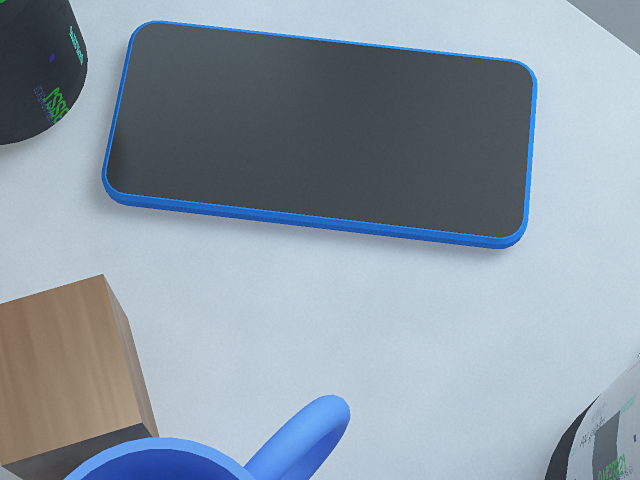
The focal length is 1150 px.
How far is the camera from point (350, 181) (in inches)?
16.06

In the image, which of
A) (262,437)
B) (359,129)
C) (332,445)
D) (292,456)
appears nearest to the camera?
(292,456)

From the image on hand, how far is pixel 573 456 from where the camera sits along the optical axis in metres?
0.335

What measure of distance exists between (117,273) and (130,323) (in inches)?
0.75

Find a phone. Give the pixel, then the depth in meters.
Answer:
(324, 134), 0.414 meters

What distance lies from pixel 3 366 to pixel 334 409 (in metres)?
0.101

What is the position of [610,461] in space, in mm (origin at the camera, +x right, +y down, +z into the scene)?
(72, 55, 287)

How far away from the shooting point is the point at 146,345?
396 millimetres

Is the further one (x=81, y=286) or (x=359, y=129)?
(x=359, y=129)

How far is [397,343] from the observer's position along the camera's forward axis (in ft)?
1.298

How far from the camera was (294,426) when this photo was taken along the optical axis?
0.312 meters

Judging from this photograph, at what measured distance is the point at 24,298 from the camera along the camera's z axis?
0.351 m

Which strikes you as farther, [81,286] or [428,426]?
[428,426]

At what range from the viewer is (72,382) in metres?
0.342

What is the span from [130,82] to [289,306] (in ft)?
0.334

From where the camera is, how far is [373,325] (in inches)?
15.67

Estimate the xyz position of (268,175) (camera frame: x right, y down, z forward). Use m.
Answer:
(-0.018, -0.023, 0.409)
